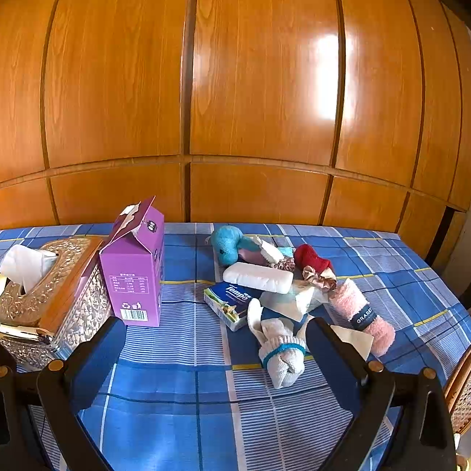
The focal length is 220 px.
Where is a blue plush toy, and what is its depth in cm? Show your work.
Position in the image: (229, 240)
Endpoints: (224, 225), (238, 252)
Size in the image = sqrt((238 - 224)^2 + (252 - 225)^2) = 30 px
True size: about 5.4 cm
Distance = focal length * true size / size in the image = 220 * 5.4 / 30 = 39.6 cm
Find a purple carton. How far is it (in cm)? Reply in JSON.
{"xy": [131, 254], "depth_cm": 22.2}
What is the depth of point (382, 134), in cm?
45.7
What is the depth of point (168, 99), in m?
0.407
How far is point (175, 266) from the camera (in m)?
0.398
